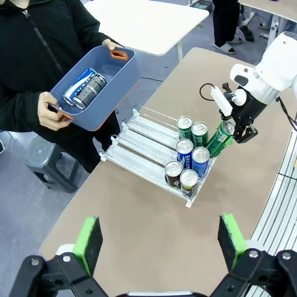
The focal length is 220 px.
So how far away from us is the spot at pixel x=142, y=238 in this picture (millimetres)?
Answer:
Around 672 millimetres.
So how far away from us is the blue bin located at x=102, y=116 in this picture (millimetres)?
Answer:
Around 666 millimetres.
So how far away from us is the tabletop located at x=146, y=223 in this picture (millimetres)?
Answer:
Around 693 millimetres.
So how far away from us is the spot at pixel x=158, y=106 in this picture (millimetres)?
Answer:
Around 916 millimetres.
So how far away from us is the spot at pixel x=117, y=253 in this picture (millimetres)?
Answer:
Around 659 millimetres.
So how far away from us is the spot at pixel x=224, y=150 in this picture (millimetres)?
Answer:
Around 767 millimetres.
